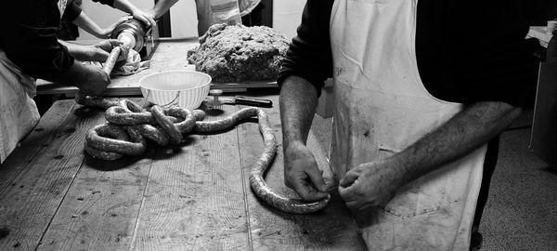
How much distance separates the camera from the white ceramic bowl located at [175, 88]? The camera is 2.440 meters from the white ceramic bowl located at [175, 88].
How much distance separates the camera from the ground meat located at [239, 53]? The camera is 2.606 meters from the ground meat located at [239, 53].
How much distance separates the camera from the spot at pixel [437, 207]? The camera is 1.831 meters from the spot at pixel [437, 207].
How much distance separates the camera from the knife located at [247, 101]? The camera is 2.482 meters from the knife located at [247, 101].
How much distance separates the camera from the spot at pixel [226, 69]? The camera is 2.593 meters from the spot at pixel [226, 69].
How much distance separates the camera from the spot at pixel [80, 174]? The camera is 1.973 meters from the spot at pixel [80, 174].
